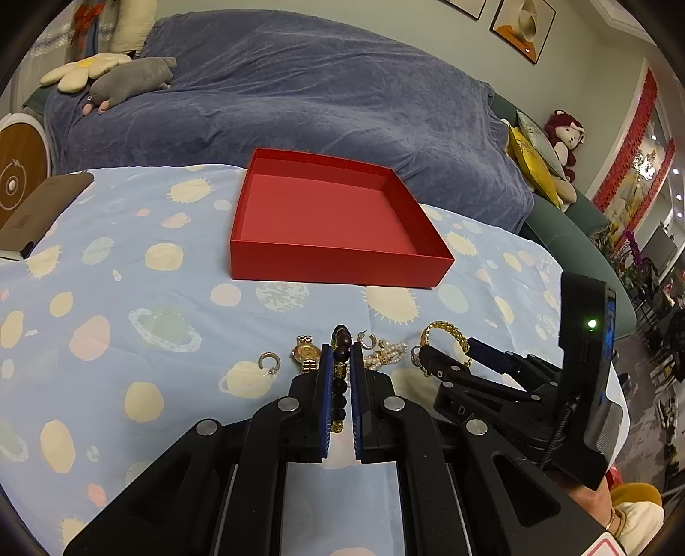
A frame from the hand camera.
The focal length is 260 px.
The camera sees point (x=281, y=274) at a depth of 0.255 m.
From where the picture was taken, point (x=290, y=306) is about 0.246 m away.
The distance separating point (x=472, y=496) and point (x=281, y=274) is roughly 0.239 m.
